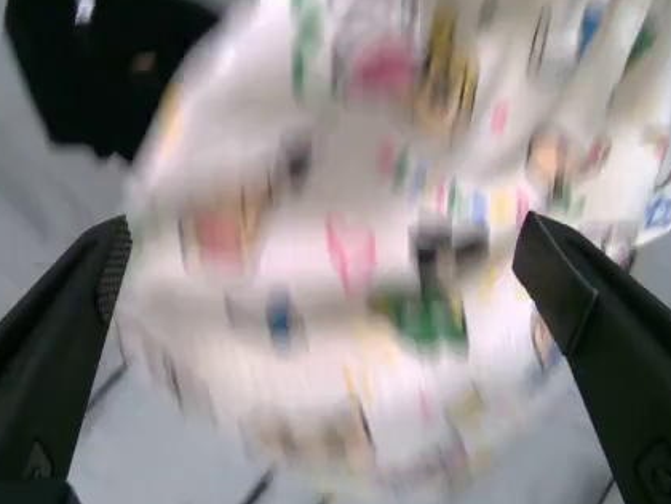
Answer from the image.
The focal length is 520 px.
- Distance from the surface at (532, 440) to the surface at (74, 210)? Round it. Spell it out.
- One hundred sixteen centimetres
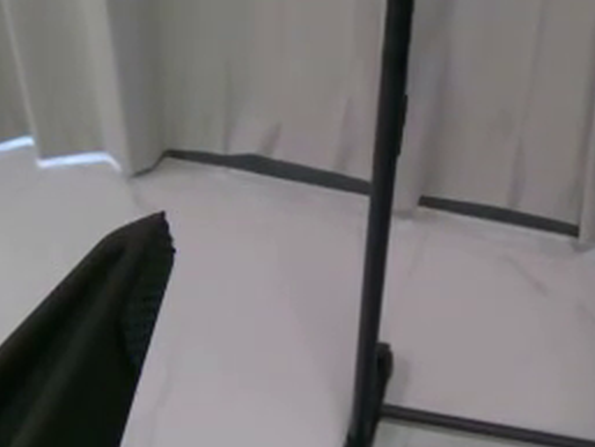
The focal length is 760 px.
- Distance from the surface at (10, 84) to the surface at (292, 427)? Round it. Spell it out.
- Ninety-nine centimetres
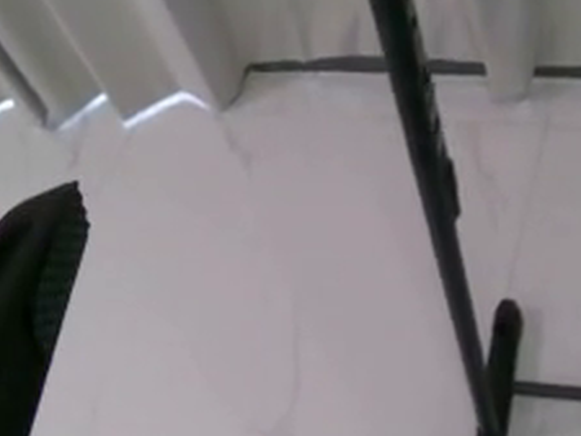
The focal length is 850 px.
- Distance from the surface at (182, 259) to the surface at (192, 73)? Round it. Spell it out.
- Thirty-eight centimetres
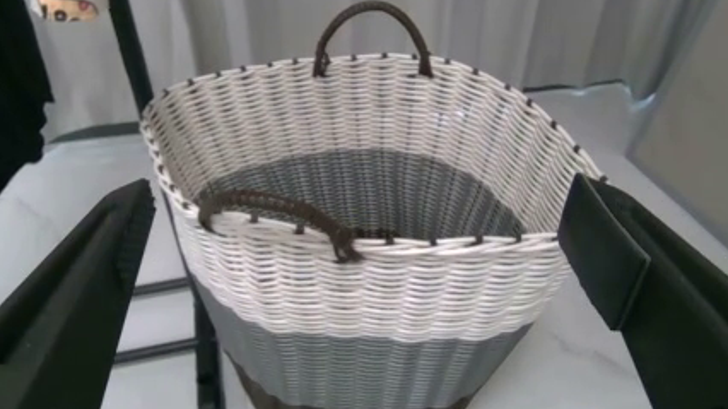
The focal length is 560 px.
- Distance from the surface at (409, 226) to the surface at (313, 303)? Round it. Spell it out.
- Thirty-six centimetres
